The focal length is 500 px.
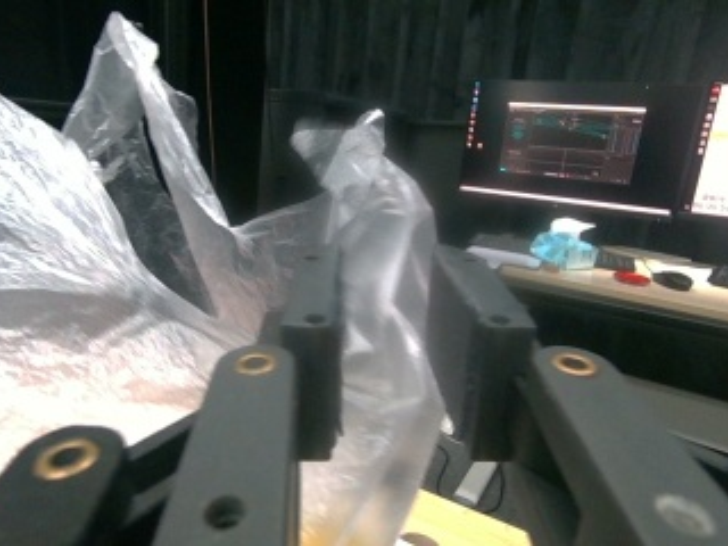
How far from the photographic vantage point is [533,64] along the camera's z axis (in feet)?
5.824

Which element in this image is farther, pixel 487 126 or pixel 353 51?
pixel 353 51

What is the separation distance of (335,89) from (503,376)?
88.37 inches

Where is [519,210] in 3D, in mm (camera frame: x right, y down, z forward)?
(499, -201, 1601)

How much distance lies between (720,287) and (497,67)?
1.090m

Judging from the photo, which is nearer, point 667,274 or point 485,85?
point 667,274

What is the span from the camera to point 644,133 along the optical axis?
1.339 metres

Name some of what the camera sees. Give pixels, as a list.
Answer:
- bag handle strip (383, 299)

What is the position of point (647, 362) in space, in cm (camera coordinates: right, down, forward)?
(83.9, 26.7, 148.8)

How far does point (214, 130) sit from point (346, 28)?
95.7 cm

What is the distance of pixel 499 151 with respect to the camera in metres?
1.512

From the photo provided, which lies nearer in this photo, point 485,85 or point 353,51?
point 485,85

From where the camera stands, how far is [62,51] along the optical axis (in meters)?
1.327

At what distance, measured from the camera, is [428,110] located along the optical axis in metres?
1.978

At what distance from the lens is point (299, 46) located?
220.8 centimetres

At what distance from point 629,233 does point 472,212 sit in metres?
0.525

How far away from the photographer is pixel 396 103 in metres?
2.038

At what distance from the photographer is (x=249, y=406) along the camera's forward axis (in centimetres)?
6.1
